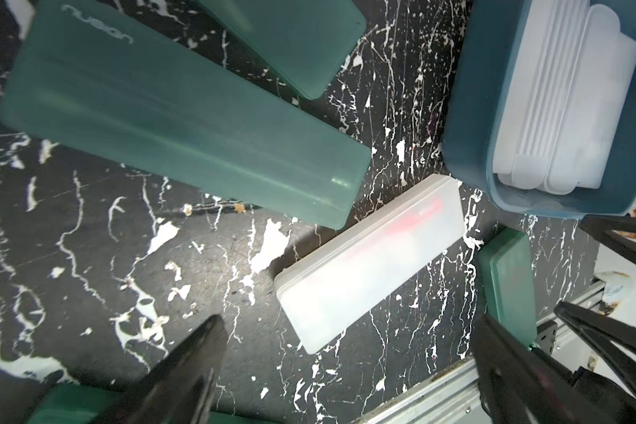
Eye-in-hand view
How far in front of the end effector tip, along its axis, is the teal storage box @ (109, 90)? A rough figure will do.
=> 3 inches
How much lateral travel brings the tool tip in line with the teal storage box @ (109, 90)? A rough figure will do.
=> 5 inches left
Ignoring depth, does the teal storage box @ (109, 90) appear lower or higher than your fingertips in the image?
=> higher
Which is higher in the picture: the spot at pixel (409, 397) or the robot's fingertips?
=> the robot's fingertips
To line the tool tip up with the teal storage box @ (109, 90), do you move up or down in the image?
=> up
